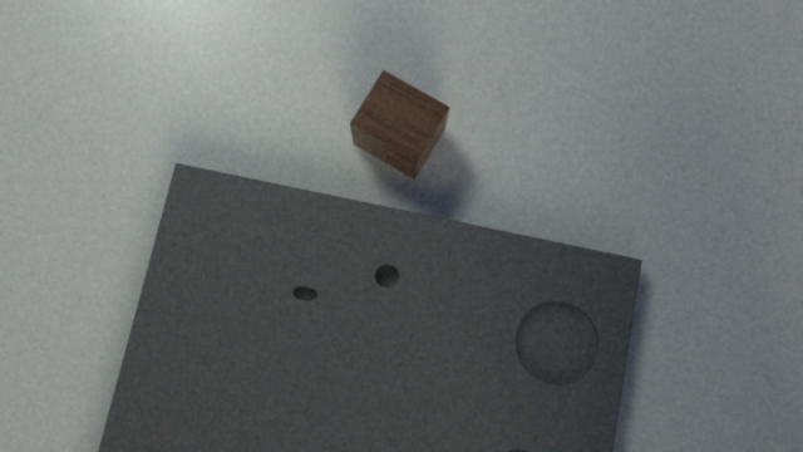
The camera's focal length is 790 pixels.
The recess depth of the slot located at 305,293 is 4 mm.
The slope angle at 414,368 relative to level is 0°.
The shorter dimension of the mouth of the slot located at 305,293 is 5 mm.
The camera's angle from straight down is 10°.
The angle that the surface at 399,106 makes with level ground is 0°.
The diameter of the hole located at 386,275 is 9 mm.
